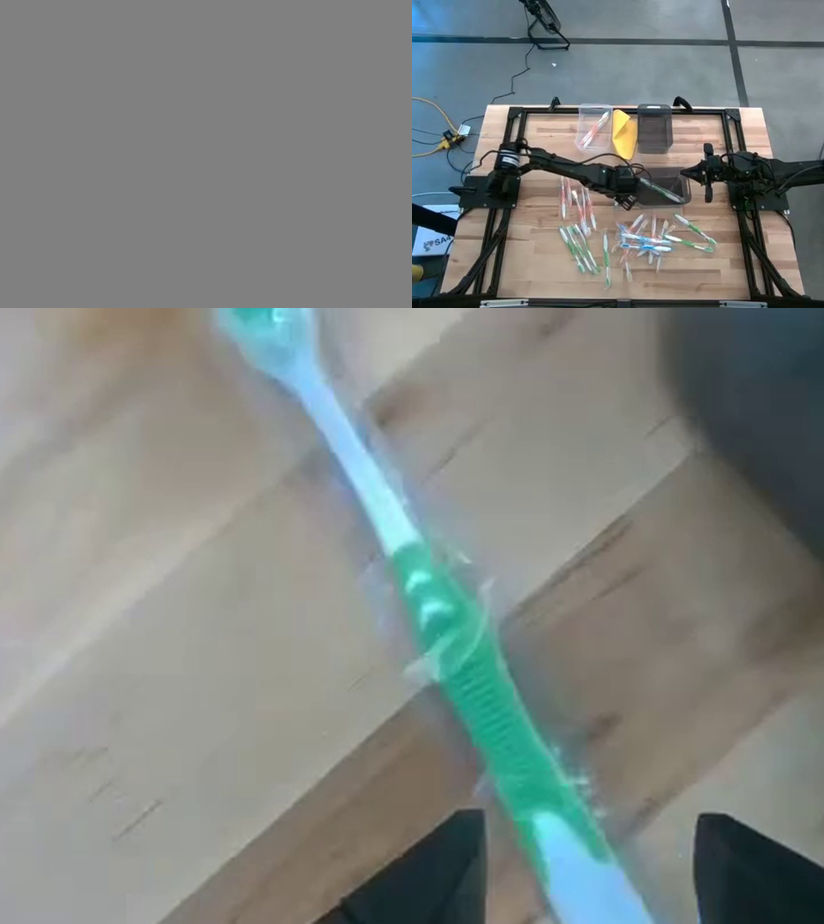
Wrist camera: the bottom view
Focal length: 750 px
**Question:** find the forward offset of the green-and-white toothbrush at (496, 743) from the fingertips along the approach axis
I need it in centimeters.
**Answer:** About 2.6 centimetres

**Question:** how far left right up down to get on the green-and-white toothbrush at (496, 743)
I need it in centimeters.
**Answer:** 1.4 centimetres left; 0.8 centimetres up

